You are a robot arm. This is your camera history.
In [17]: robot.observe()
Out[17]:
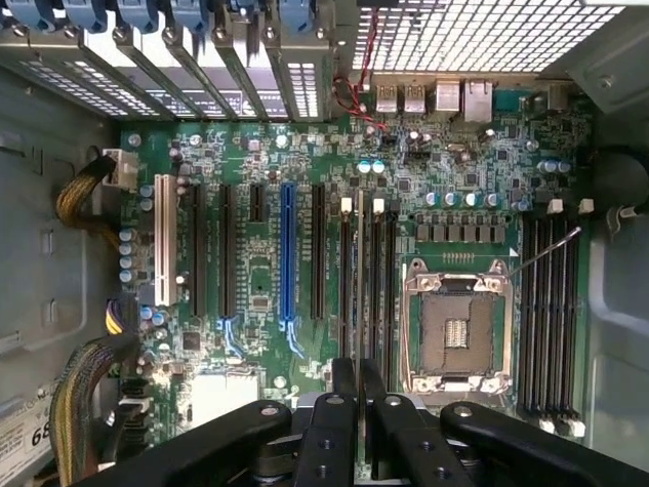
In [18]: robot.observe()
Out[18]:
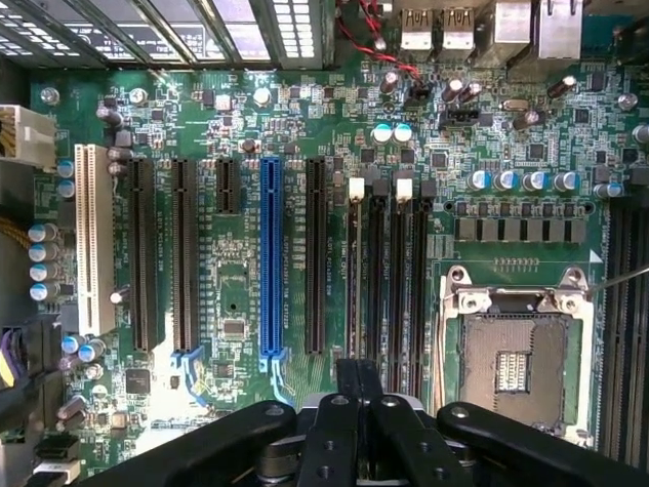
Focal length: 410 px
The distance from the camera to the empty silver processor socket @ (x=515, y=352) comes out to 19.2cm.
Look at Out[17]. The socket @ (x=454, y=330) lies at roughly 27.5cm from the camera.
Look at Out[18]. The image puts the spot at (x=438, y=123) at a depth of 18.9cm.
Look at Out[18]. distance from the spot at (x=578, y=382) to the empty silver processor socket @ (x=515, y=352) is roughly 3.6cm
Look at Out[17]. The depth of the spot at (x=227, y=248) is 26.9cm.
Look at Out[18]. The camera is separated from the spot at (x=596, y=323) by 19.2cm.
